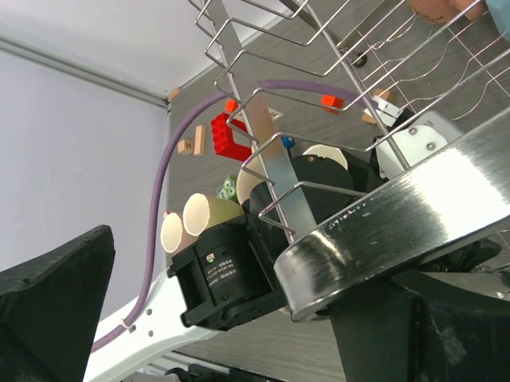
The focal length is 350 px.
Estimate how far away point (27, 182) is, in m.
0.822
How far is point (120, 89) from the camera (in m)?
1.008
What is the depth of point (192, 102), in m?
0.952
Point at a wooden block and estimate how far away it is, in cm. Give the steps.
Position in the image: (200, 135)
Edge pixels: (198, 155), (201, 125)
Span in the image = √((201 - 198)² + (155 - 125)²) = 30 px
Physical span ≈ 7.9 cm
Depth = focal length × physical span / span in the image = 350 × 7.9 / 30 = 92.2 cm
